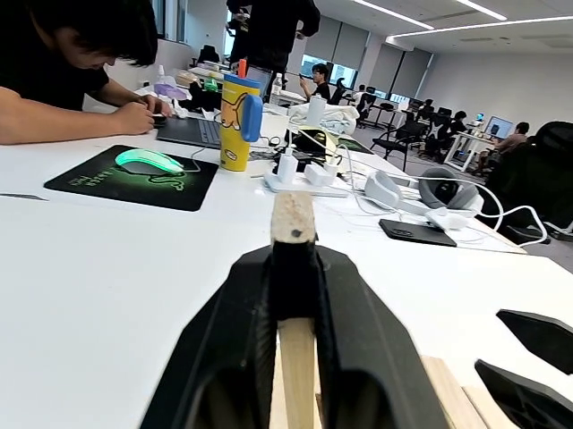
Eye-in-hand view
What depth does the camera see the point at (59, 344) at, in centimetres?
Maybe 22.5 centimetres.
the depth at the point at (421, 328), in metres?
0.344 metres from the camera.
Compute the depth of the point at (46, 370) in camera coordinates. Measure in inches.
Roughly 8.1 inches from the viewpoint.
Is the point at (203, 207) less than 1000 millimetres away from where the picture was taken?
Yes.
